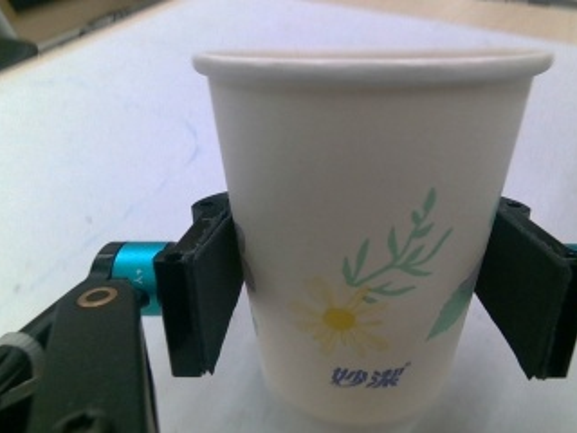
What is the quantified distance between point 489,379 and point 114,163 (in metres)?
0.20

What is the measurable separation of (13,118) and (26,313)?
0.16 metres

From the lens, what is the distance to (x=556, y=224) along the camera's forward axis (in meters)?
0.15

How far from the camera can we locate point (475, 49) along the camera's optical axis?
25.5 cm

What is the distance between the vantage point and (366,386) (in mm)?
83

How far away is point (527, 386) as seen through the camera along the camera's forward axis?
0.11 meters

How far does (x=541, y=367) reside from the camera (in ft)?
0.23

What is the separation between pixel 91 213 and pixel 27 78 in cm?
17.9

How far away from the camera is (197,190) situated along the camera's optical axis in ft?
0.62

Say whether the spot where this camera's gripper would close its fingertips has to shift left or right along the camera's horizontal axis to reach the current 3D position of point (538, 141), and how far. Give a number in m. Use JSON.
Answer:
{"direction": "right", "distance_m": 0.103}

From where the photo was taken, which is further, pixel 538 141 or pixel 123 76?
pixel 123 76

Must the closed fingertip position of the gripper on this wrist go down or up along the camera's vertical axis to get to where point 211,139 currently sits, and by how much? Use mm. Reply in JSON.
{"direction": "up", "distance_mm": 49}

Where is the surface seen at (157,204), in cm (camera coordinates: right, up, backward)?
(-5.9, 0.5, -18.5)

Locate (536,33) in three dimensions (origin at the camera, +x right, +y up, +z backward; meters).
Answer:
(0.183, 0.135, -0.272)

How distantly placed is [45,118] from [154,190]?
11.8cm

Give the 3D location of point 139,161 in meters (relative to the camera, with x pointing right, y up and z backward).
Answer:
(-0.077, 0.029, -0.211)

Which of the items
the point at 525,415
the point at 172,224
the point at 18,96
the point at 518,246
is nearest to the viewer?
the point at 518,246

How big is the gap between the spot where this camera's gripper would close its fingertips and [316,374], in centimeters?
4.1

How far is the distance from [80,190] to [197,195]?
6.1 centimetres

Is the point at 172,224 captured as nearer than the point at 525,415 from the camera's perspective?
No

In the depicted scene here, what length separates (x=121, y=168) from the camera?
208 millimetres

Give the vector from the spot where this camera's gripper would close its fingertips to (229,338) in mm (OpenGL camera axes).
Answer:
(-39, -34, -21)

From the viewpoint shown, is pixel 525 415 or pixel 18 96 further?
pixel 18 96

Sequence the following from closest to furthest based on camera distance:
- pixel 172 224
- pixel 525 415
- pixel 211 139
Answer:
1. pixel 525 415
2. pixel 172 224
3. pixel 211 139

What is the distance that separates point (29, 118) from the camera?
0.26m

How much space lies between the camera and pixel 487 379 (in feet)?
0.37

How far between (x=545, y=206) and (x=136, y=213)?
0.18 meters
